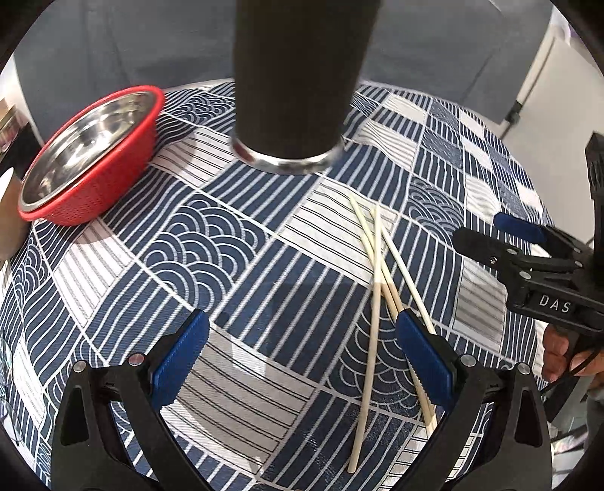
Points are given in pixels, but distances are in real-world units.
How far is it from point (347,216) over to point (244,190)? around 8 cm
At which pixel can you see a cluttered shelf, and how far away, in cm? no cluttered shelf visible
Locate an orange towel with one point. not in view
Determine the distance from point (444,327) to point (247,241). around 16 cm
